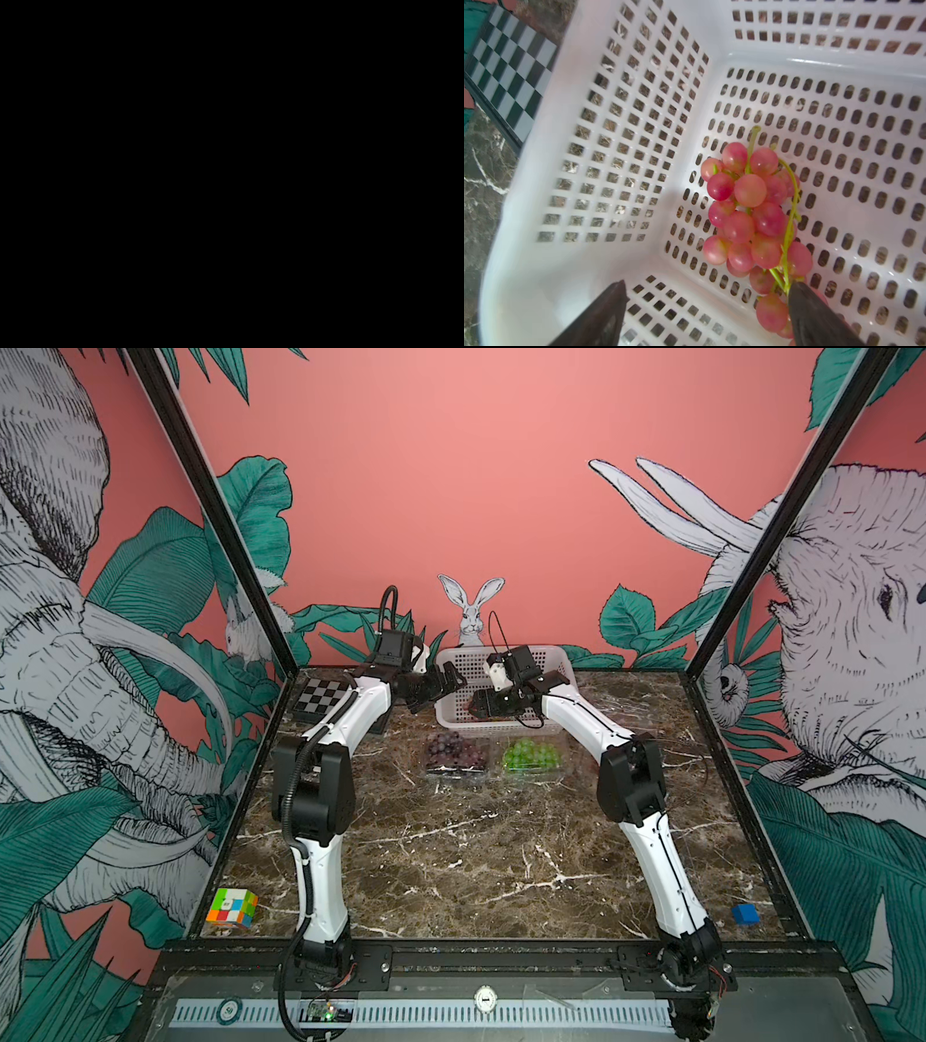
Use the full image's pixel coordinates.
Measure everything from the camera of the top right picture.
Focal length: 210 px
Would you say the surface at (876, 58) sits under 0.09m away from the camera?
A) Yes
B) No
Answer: B)
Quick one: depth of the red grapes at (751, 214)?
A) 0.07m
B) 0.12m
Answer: B)
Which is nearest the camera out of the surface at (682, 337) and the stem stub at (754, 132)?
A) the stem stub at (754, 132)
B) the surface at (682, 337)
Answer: B)
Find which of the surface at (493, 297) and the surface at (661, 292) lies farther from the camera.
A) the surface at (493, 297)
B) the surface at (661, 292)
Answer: B)
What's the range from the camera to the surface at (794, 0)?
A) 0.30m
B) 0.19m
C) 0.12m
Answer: C)
